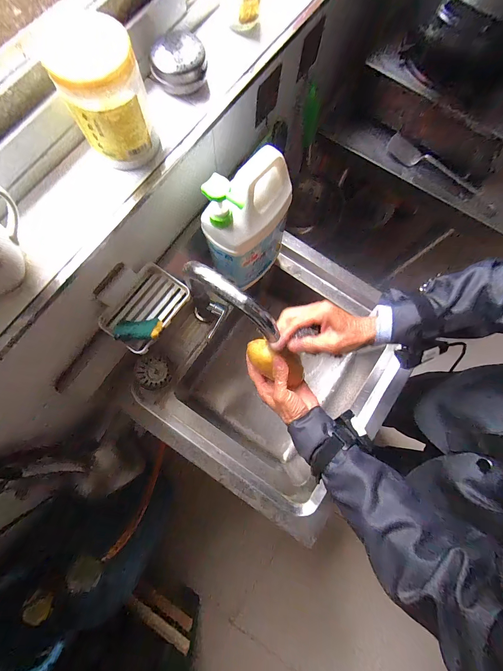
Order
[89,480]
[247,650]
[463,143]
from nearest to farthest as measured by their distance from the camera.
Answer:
[89,480]
[463,143]
[247,650]

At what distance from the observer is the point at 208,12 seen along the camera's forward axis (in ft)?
1.322

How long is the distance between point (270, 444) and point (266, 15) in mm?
913

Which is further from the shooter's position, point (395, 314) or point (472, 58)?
point (472, 58)

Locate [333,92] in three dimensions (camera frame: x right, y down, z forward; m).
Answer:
(0.176, -0.525, 0.608)

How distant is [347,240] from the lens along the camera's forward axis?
922mm

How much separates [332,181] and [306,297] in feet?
1.039

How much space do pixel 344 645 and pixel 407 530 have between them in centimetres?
161.5

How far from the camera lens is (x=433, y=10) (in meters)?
0.468

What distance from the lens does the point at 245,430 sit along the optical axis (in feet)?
2.231

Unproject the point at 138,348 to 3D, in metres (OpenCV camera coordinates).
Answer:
(-0.167, 0.020, 0.398)

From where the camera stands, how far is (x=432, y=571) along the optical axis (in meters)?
0.288

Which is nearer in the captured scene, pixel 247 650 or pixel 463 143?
pixel 463 143

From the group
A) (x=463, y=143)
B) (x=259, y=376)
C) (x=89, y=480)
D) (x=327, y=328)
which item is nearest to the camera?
(x=327, y=328)

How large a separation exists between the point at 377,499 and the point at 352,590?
165.4 centimetres

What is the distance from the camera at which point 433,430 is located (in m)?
0.538

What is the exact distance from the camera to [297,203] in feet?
2.688

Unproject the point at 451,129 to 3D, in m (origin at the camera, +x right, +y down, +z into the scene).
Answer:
(0.433, -0.445, 0.613)

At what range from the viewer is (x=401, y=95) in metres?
0.605

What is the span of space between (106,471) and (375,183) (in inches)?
36.24

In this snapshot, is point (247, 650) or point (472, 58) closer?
point (472, 58)

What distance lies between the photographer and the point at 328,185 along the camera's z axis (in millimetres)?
761

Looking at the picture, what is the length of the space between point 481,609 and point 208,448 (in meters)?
0.394
